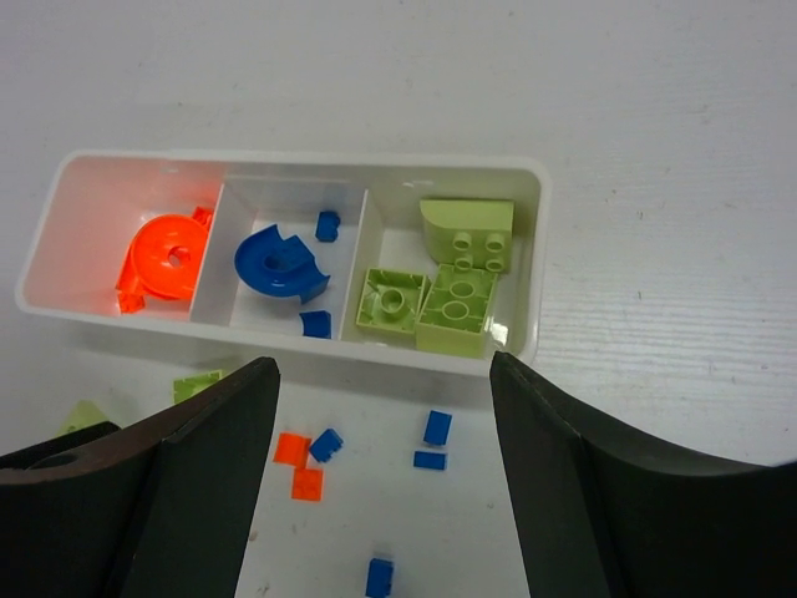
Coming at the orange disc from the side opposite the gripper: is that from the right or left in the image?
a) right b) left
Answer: b
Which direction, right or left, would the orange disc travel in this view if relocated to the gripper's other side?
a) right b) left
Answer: a
